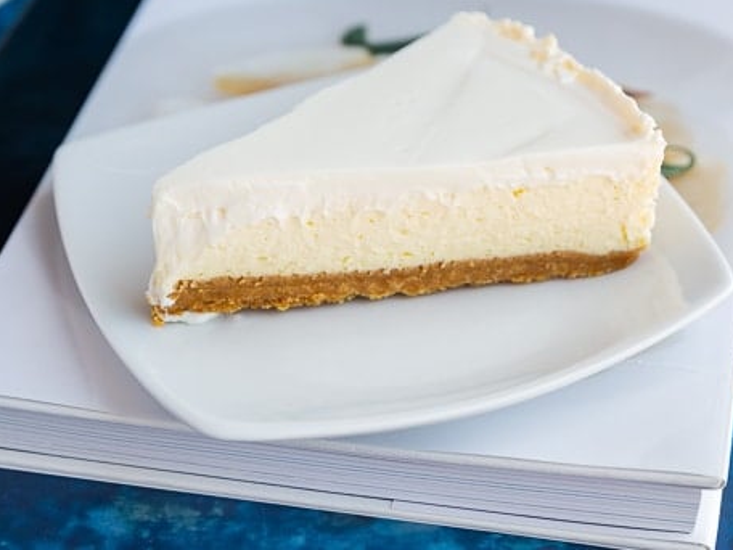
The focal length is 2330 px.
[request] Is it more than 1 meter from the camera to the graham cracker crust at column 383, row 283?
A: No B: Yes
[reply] A: No
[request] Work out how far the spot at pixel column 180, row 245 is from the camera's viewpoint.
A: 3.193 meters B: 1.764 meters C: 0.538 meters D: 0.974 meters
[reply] C: 0.538 meters
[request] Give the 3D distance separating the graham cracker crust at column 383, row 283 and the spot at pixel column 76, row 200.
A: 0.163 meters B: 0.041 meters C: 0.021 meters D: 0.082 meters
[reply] D: 0.082 meters
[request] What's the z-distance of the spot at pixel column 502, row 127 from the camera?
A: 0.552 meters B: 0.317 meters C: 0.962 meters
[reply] A: 0.552 meters
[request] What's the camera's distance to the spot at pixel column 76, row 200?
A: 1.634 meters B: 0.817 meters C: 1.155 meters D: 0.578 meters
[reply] D: 0.578 meters
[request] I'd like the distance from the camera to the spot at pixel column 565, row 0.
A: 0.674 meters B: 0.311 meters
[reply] A: 0.674 meters
